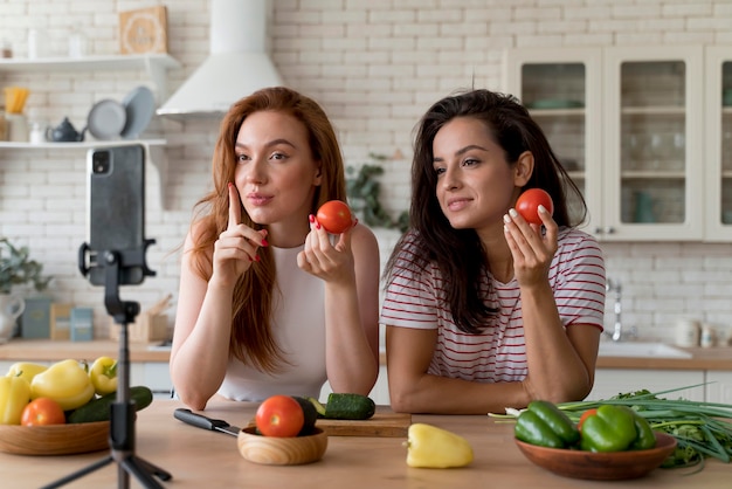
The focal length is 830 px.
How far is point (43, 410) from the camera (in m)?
1.538
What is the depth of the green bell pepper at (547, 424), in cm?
143.5
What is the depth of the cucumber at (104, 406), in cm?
158.4
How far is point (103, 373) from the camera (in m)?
1.657
